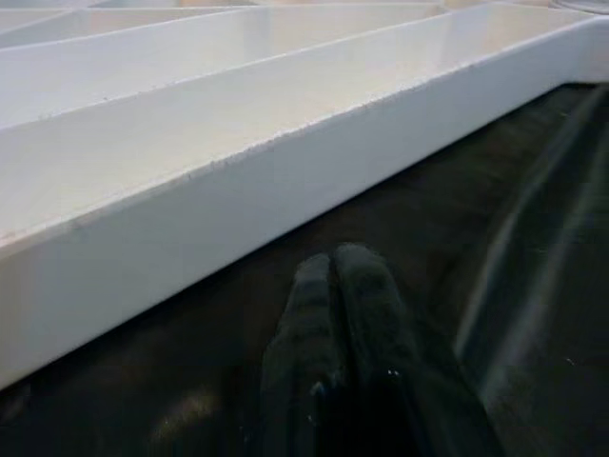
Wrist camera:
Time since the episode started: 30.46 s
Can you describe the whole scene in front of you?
A white structure with long raised ribs or dividers stretches across the upper part of the view, with some wear along its edge. Below and to the right of it is a dark, glossy surface with streaks of reflected light. My two dark gripper fingers reach up from the bottom of the view.

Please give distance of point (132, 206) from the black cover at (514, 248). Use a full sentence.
The distance of point (132, 206) from the black cover at (514, 248) is about 12.5 cm.

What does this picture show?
It shows a close view of a white structure with raised ribs next to a dark, shiny surface, with two dark gripper fingers in the foreground.

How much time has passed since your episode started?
30.46 s

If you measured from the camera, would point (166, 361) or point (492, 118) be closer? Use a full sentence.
Out of point (166, 361) and point (492, 118), closest to the camera is point (166, 361).

